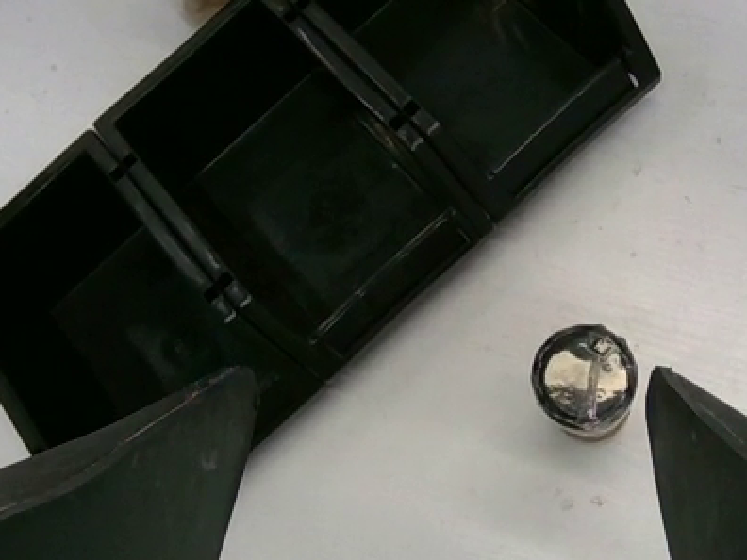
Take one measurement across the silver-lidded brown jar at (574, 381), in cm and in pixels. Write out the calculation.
Physical size: about 4.0 cm
Edge pixels: (532, 381), (636, 381)
Size in the image = 636 - 532 = 104 px
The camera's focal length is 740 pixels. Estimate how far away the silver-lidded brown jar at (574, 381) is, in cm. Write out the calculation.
Distance from the camera = focal length * physical size / size in the image = 740 * 4.0 / 104 = 28.5 cm
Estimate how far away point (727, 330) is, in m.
0.384
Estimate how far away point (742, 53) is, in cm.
41.7
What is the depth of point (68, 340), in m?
0.445
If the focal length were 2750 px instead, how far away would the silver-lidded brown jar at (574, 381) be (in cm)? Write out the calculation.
Distance from the camera = focal length * physical size / size in the image = 2750 * 4.0 / 104 = 105.8 cm
